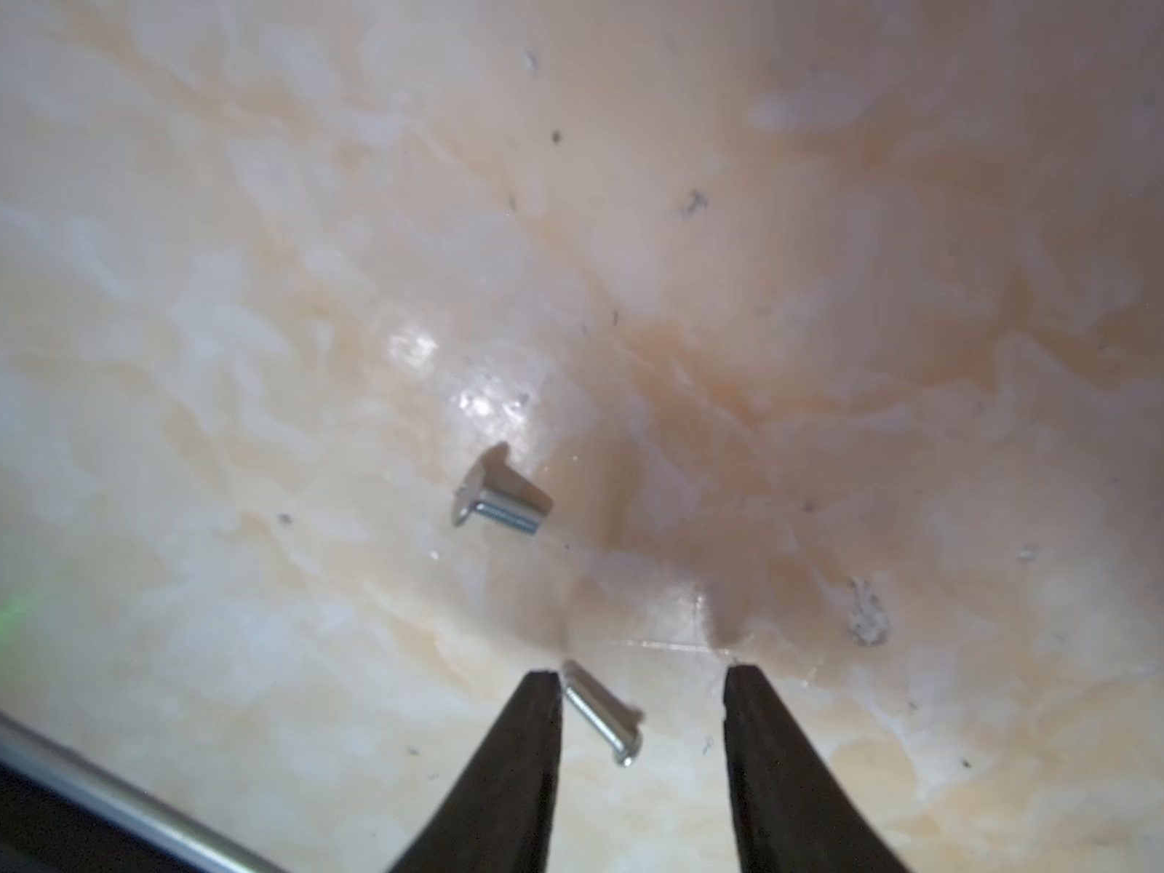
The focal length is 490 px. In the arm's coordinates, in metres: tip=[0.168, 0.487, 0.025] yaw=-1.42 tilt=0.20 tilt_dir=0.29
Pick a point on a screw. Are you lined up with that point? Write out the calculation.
Screw: pixel (614, 722)
Spot straight below the gripper: (638, 662)
Offset right in the image ≈ -0.005 m
Offset up in the image ≈ -0.015 m
Image right, in the arm's axes = (cos(yaw), sin(yaw)) = (cos(-1.42), sin(-1.42)) = (0.150, -0.989)
Image up, in the arm's axes = (-sin(yaw), cos(yaw)) = (0.989, 0.150)
Move = offset right * image right + offset up * image up = -0.005 * (0.150, -0.989) + (-0.015) * (0.989, 0.150) = (-0.016, 0.003) m
Goal = tip + move = (0.168, 0.487) + (-0.016, 0.003) = (0.152, 0.490) m
Length of the move = sqrt((-0.016)^2 + 0.003^2) = 0.016 m
Lined up (within 0.02 m)? 0.016 < 0.02, so yes
